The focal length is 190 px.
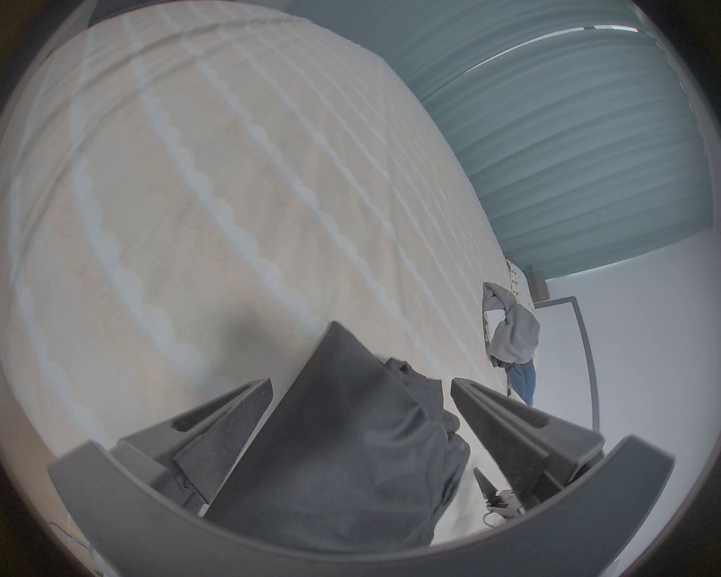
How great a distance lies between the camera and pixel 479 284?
49.1cm

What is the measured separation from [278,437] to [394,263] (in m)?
0.207

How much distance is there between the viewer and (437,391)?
223 mm

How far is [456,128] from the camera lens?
96.6 centimetres

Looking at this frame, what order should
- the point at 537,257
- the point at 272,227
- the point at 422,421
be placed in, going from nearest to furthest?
the point at 272,227 → the point at 422,421 → the point at 537,257

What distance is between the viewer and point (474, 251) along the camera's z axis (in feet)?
1.739

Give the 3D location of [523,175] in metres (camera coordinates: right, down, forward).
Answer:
(1.102, -0.760, 0.939)

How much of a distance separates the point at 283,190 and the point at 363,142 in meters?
0.186

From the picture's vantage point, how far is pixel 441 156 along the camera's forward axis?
603mm

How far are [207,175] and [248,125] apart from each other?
78 mm

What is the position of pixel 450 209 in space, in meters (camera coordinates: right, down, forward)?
(0.241, -0.208, 0.461)

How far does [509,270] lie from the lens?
111.9 cm

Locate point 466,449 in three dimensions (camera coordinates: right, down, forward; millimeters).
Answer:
(176, 263, 237)

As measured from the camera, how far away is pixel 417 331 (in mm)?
239

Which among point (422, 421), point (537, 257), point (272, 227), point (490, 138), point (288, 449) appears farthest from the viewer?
point (537, 257)

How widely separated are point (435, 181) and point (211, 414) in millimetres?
552

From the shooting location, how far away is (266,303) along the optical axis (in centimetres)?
12.8

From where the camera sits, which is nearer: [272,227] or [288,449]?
[288,449]

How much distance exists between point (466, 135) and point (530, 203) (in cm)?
64.9

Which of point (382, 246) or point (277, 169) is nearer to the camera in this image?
point (277, 169)

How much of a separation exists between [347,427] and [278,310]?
10.5 centimetres

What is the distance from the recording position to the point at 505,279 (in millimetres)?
904

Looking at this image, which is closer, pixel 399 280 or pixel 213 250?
pixel 213 250
